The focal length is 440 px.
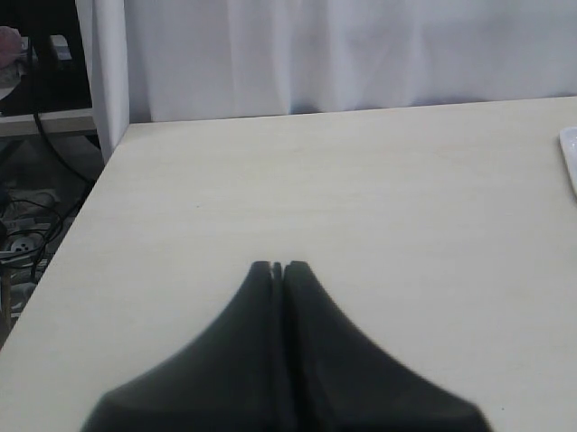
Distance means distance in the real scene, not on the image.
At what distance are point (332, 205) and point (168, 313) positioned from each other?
20.2cm

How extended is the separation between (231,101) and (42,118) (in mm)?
312

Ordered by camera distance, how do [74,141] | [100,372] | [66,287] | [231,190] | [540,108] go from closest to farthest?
[100,372] → [66,287] → [231,190] → [540,108] → [74,141]

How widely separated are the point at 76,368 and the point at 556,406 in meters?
0.321

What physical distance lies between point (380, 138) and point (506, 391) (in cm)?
37.1

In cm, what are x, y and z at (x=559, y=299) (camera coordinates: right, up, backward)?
(21.2, -6.5, -35.6)

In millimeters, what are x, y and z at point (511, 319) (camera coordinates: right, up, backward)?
(168, -78, -343)

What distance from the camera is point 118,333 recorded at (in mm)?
348

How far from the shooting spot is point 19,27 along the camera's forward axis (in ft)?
2.465

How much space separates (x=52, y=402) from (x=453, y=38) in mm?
642

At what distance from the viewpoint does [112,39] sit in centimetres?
56.9

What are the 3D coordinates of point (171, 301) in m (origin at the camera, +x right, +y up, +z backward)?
(-0.097, -0.070, -0.372)

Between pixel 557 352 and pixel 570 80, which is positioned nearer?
pixel 557 352

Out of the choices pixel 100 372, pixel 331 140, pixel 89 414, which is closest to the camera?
pixel 89 414

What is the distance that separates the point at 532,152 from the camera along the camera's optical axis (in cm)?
54.8

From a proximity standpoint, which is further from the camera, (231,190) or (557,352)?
(231,190)

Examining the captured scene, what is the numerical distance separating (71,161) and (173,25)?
1.123ft

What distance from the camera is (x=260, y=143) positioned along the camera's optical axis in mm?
600

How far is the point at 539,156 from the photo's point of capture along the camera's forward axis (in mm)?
539

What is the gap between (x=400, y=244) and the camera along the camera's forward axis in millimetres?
417

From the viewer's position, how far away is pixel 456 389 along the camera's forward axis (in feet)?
0.982

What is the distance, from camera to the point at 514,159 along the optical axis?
535 mm
